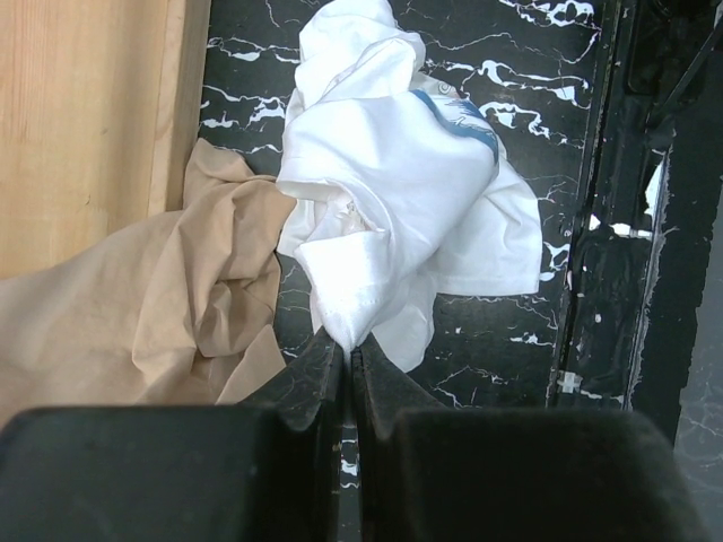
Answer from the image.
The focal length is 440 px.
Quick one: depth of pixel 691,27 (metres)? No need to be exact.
0.41 m
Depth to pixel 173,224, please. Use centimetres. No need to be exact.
39 cm
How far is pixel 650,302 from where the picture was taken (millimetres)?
429 mm
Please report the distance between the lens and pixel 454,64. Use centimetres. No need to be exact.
43 cm
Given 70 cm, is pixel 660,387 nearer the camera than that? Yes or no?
yes
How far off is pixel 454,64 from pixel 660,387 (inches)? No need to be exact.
15 in
